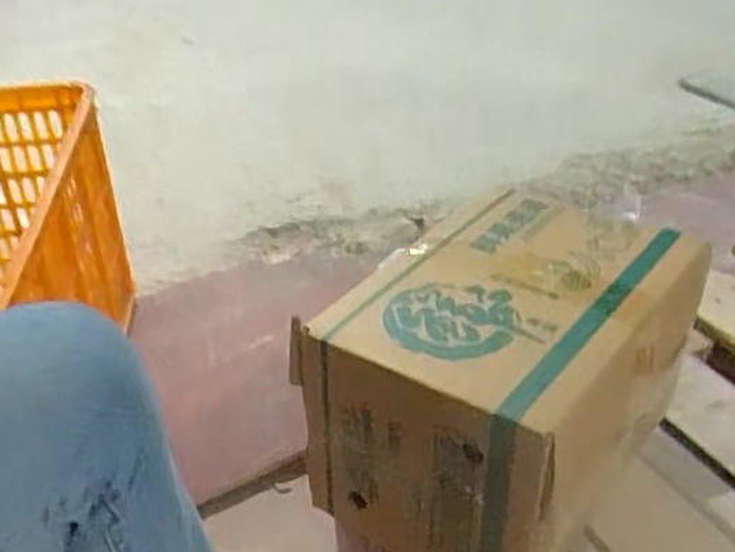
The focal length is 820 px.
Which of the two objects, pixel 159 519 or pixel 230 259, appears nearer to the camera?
pixel 159 519

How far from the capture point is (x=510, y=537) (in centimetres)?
59.2

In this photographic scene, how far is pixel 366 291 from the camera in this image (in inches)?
26.66

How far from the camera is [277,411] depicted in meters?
1.035

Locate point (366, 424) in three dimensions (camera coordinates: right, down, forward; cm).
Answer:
(-0.1, 11.6, 64.0)

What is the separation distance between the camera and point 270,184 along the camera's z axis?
4.683ft

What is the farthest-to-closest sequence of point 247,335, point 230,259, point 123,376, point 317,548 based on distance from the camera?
1. point 230,259
2. point 247,335
3. point 317,548
4. point 123,376

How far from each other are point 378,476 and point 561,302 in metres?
0.200

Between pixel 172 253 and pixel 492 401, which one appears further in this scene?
pixel 172 253

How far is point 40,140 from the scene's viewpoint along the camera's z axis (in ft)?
3.468

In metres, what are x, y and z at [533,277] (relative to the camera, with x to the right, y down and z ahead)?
(0.133, 0.002, 0.686)

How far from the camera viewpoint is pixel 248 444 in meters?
0.994

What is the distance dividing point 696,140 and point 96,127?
4.053 feet

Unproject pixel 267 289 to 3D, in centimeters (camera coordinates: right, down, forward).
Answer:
(-14.9, 2.1, 121.4)

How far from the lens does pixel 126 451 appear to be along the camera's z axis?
42.9cm

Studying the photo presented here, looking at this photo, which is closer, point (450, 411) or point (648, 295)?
point (450, 411)

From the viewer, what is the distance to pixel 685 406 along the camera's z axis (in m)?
0.854

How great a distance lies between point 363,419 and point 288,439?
1.268 feet

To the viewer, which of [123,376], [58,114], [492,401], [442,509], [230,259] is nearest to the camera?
[123,376]

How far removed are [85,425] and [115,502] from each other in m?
0.053

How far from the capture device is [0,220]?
1.124 meters

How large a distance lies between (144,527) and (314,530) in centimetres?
46.6

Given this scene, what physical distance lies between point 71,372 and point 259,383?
2.226ft
